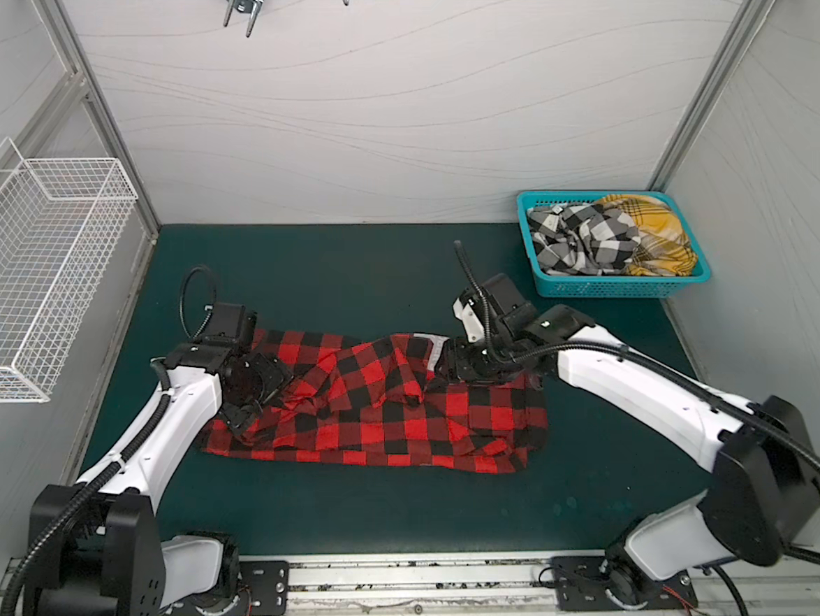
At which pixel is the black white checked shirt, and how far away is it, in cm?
(570, 238), 111.6 cm
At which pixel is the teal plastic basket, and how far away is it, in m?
(608, 245), 1.066 m
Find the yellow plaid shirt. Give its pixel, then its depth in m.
(663, 247), 1.053 m
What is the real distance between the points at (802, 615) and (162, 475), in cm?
90.9
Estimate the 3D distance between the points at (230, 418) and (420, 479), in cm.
33.3
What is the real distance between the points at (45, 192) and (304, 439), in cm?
58.8
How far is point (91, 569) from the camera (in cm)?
42.6
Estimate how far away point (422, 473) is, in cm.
86.7
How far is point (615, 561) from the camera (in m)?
0.679
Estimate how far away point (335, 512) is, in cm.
83.0
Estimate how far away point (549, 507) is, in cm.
83.4
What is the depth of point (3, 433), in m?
0.747
